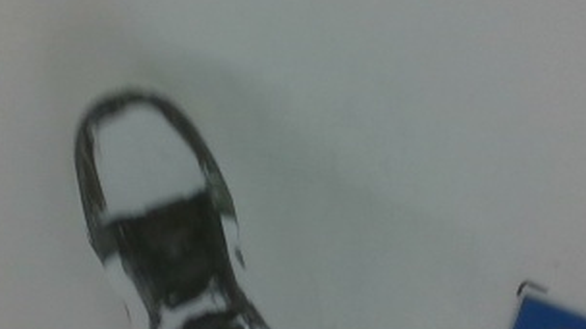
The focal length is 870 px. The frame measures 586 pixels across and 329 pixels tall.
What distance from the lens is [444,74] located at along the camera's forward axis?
0.362 m

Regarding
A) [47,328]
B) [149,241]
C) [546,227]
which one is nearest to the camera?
[149,241]

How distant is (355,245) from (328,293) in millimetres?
22

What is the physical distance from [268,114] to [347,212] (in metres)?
0.051

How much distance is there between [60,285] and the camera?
0.331 m

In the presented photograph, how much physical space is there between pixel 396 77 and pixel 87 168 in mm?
131

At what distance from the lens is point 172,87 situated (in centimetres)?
34.3

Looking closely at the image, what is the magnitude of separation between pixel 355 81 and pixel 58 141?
0.395 ft

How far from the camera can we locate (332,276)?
13.71 inches

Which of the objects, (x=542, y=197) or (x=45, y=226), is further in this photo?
(x=542, y=197)

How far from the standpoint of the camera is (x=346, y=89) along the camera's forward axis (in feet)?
1.163

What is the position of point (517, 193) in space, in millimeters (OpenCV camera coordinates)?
(92, 12, 363)

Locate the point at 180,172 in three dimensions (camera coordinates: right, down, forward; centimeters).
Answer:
(-4.0, 0.3, 30.7)

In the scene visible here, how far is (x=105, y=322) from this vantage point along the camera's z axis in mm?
333

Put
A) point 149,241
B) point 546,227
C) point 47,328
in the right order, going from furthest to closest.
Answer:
point 546,227 > point 47,328 > point 149,241

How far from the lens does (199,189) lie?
0.306 m

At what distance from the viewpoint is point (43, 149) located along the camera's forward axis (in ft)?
1.094

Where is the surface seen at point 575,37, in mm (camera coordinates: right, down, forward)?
(118, -53, 372)

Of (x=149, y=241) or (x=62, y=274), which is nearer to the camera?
(x=149, y=241)

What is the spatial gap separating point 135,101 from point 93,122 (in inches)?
0.67

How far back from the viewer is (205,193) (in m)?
0.307

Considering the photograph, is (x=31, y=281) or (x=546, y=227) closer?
(x=31, y=281)

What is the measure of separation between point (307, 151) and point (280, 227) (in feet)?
0.108
